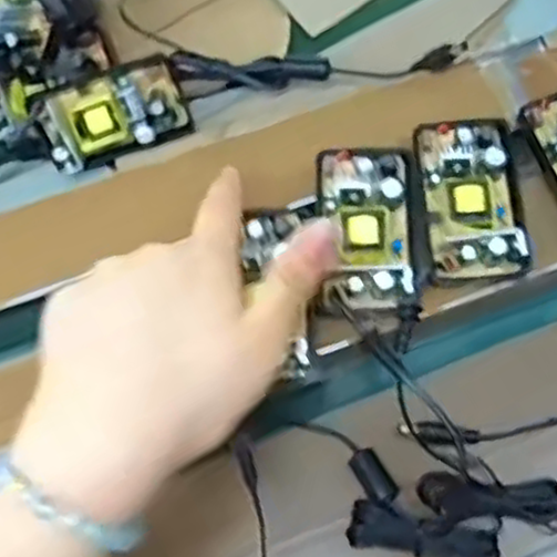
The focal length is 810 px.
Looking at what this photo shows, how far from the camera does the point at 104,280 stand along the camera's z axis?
0.317m

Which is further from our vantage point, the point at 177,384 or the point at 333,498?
the point at 333,498

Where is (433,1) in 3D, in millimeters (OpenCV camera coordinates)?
(96, -172, 483)

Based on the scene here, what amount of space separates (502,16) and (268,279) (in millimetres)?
274

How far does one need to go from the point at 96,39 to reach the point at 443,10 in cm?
20.7

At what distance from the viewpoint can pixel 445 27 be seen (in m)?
0.472

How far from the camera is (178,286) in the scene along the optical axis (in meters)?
0.303

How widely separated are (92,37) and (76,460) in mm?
285

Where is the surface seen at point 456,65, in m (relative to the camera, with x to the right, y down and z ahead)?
(0.095, -0.113, 0.416)

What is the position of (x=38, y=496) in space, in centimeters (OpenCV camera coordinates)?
(-7.7, 7.0, 27.9)

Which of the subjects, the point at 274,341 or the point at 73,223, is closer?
the point at 274,341

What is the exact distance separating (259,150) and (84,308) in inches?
6.00

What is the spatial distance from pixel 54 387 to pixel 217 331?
59 millimetres

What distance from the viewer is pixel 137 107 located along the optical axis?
443 millimetres

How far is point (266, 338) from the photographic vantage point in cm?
30.5

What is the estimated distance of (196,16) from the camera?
497 mm

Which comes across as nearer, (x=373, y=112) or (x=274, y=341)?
(x=274, y=341)

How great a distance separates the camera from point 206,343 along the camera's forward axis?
0.296 metres

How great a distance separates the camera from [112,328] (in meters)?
0.299

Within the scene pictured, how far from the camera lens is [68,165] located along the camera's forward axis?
0.460 m
